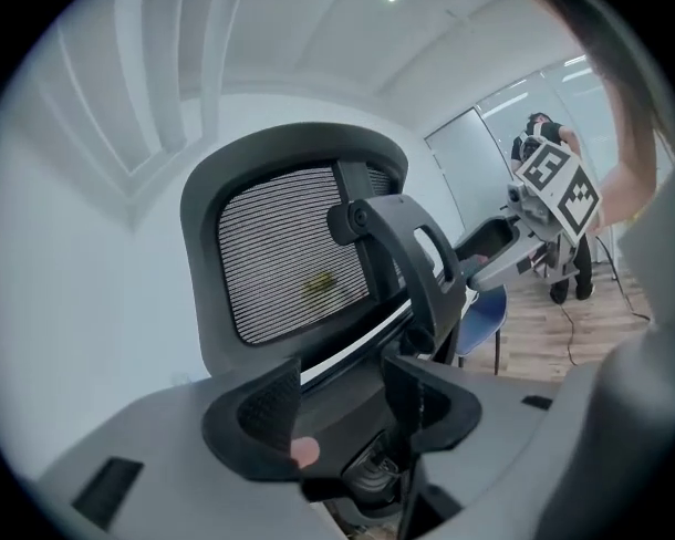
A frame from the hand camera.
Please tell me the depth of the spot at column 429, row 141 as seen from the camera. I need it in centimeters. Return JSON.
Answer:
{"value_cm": 188.0}
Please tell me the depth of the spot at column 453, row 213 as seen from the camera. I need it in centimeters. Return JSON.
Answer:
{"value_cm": 192.9}
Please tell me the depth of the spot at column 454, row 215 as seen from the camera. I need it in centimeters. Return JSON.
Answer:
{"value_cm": 193.7}
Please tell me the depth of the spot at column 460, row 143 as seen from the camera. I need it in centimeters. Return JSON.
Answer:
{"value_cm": 157.9}
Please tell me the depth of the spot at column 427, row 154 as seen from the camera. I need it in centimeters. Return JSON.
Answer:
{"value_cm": 190.3}
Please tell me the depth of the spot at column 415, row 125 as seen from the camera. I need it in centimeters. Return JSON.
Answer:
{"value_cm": 184.7}
